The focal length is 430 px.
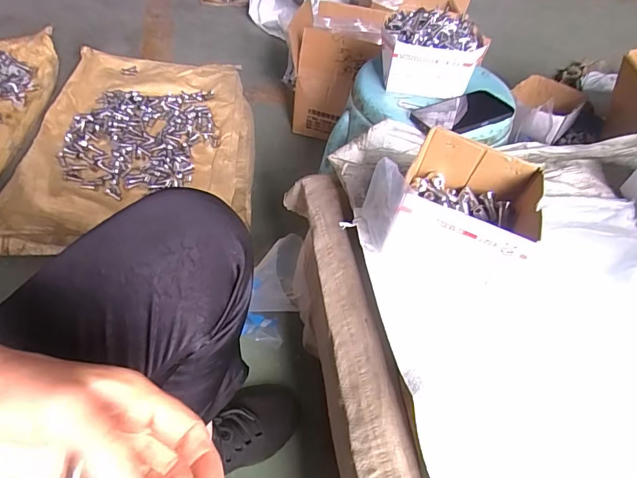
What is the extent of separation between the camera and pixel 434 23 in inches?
26.72

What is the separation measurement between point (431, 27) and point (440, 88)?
0.309 ft

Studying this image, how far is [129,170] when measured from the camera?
1019 millimetres

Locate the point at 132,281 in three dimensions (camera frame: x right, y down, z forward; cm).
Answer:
(-14.8, 3.4, 33.8)

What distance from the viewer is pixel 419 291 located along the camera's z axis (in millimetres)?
414

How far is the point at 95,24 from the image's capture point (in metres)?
1.501

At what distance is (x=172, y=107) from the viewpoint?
1.205 m

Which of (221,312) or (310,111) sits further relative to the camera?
(310,111)

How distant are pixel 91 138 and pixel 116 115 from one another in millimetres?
121

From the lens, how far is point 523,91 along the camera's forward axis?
1.003 meters

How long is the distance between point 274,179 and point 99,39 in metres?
0.896

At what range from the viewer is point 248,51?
1.692m

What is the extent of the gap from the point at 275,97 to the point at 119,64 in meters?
0.480

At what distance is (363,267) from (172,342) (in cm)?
20.9

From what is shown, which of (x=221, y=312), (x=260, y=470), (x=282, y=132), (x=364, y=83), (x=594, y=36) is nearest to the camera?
(x=221, y=312)

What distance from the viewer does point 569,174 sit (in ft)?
1.959

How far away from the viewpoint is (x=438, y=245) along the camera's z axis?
0.405 m

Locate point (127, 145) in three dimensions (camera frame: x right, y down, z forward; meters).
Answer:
(-0.480, -0.236, 1.082)

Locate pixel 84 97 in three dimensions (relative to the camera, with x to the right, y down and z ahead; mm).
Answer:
(-644, -388, 1188)

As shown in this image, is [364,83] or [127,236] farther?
[364,83]

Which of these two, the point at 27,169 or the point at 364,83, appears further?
the point at 27,169

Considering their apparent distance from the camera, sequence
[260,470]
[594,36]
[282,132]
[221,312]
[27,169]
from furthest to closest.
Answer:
[594,36]
[282,132]
[27,169]
[260,470]
[221,312]

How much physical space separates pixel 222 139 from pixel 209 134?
4.5 cm
